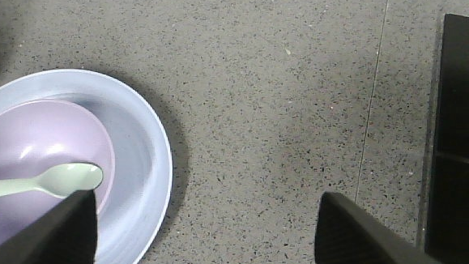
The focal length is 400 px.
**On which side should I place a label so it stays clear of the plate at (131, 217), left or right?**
right

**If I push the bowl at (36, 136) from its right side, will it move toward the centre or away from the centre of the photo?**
away from the centre

